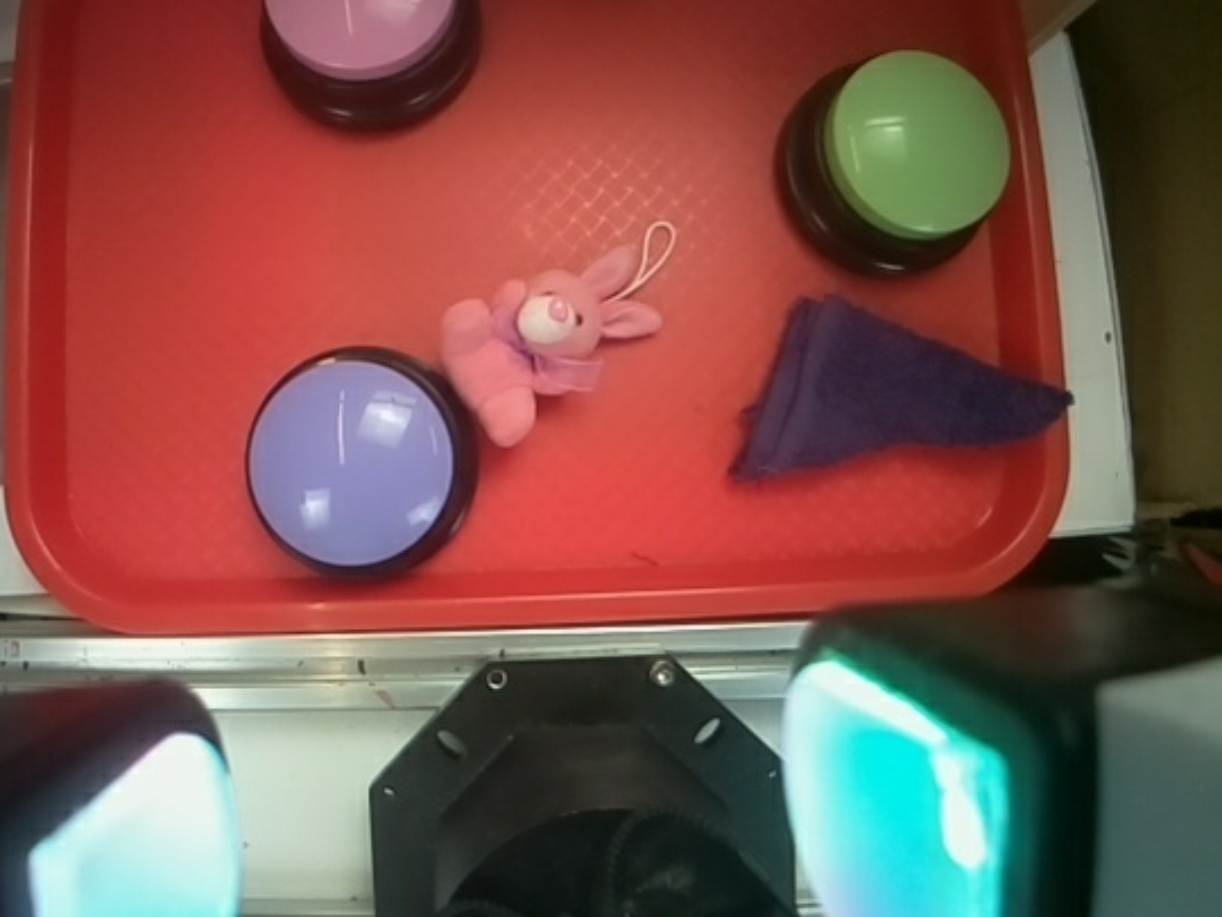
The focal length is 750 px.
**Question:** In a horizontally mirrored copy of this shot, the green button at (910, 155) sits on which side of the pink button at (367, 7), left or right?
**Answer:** Left.

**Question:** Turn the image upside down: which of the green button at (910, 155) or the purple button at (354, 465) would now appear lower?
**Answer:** The green button.

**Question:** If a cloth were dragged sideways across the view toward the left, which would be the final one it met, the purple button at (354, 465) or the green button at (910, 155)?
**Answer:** The purple button.

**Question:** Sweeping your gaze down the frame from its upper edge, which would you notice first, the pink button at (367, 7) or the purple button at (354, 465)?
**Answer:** The pink button.

